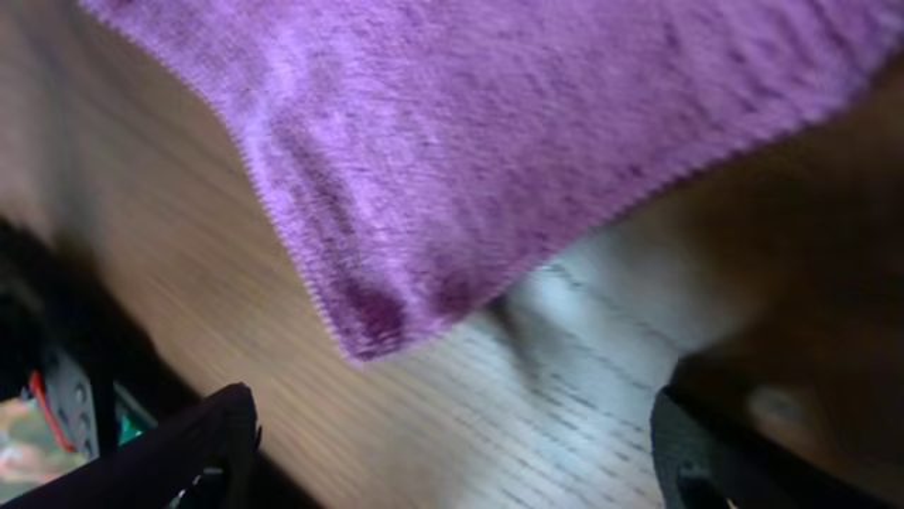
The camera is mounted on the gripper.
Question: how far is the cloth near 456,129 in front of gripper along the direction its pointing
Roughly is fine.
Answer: 4 centimetres

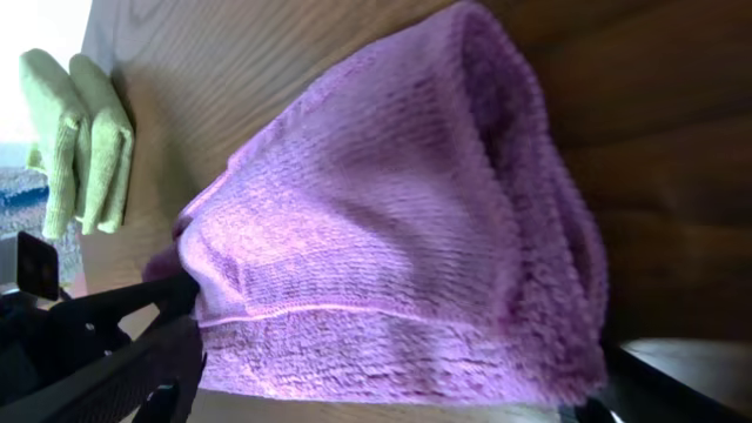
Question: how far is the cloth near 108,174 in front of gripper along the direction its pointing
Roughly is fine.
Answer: 28 centimetres

